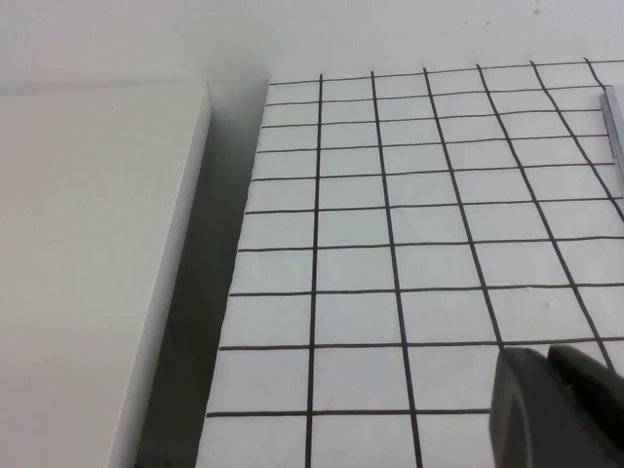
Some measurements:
distance from camera to the white block located at (89, 274) in centimetres? Tell me briefly.

The camera sees the white block located at (89, 274) at a depth of 37.9 centimeters.

distance from camera to the surface at (214, 27) in centimetres? Tell me briefly.

The camera sees the surface at (214, 27) at a depth of 55.1 centimeters.

distance from camera to the surface at (297, 373) in centimetres? Tell me briefly.

The camera sees the surface at (297, 373) at a depth of 30.3 centimeters.

distance from camera to the surface at (307, 414) in centimetres? Tell me briefly.

The camera sees the surface at (307, 414) at a depth of 28.3 centimeters.

